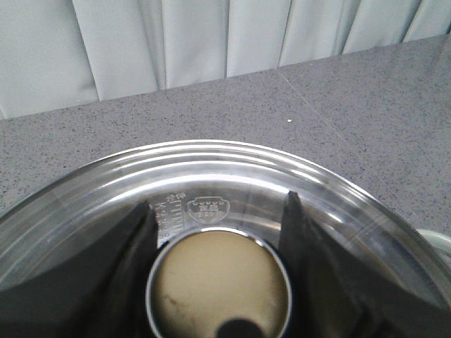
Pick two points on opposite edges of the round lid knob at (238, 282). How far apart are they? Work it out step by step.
Real span: about 3.9 cm
Endpoints: (147, 282), (290, 282)
Apparent span = 290 - 147 = 143 px
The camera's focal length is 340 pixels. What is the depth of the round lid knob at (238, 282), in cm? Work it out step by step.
Distance = focal length * real span / apparent span = 340 * 3.9 / 143 = 9.3 cm
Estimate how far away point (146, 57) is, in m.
0.458
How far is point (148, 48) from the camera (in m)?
0.453
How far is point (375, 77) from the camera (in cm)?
55.4
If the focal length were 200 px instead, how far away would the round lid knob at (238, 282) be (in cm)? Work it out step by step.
Distance = focal length * real span / apparent span = 200 * 3.9 / 143 = 5.5 cm
